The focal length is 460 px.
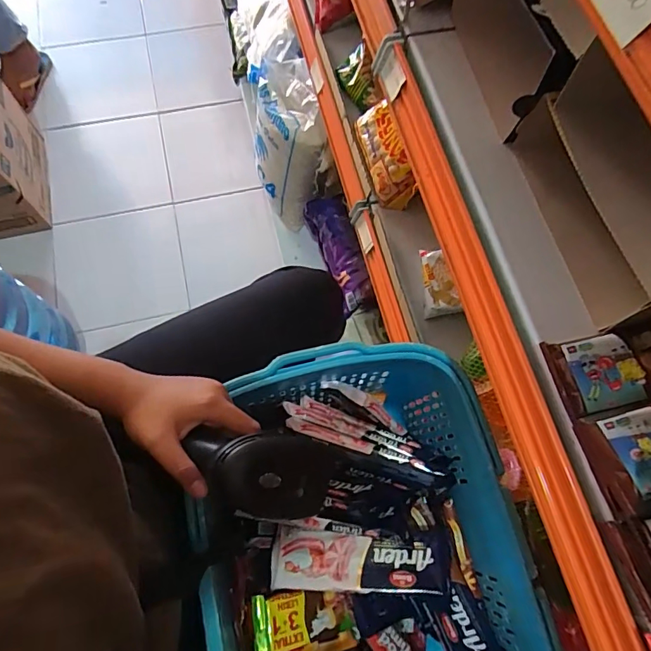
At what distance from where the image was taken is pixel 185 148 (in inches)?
55.47

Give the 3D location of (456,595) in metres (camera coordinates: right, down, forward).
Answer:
(0.132, 0.272, 0.467)

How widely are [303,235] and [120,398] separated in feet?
2.50

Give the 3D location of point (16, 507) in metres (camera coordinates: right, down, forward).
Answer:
(-0.137, 0.081, 0.205)

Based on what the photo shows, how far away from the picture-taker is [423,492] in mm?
496

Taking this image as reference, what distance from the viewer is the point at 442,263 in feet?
1.91

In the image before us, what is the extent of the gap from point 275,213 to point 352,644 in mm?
853

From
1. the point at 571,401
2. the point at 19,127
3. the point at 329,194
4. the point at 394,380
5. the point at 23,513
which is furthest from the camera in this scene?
the point at 19,127

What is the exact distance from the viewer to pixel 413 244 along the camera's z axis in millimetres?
616

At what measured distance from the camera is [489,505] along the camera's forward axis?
1.452ft

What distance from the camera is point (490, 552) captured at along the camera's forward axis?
1.492ft

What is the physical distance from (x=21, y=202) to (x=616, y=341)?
120.2cm

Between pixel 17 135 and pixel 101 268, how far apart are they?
72.4 cm

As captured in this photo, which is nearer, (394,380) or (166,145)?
(394,380)

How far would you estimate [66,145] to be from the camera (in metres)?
1.35

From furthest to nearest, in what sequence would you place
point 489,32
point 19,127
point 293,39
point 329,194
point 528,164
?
point 19,127 > point 329,194 > point 293,39 > point 489,32 > point 528,164

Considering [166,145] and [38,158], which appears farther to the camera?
[166,145]

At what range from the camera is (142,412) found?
366 mm

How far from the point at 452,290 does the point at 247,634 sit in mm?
423

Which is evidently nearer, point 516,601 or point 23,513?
point 23,513

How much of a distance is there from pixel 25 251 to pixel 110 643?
125.6 cm

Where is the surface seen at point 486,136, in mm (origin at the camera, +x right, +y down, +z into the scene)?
(162, -190, 465)

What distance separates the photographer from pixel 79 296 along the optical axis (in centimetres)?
182.5
